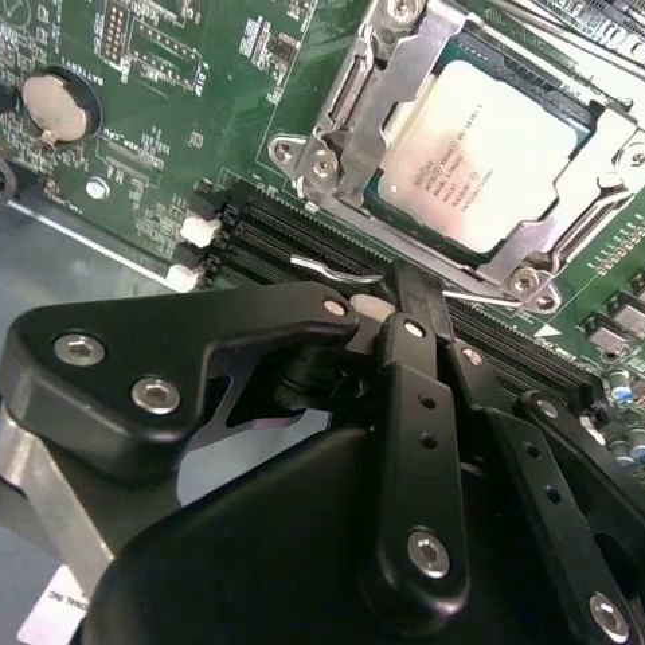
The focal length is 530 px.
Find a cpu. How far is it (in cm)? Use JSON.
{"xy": [488, 153], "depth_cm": 14.0}
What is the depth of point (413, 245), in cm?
16.9
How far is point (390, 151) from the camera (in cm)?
14.5
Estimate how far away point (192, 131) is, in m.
0.161
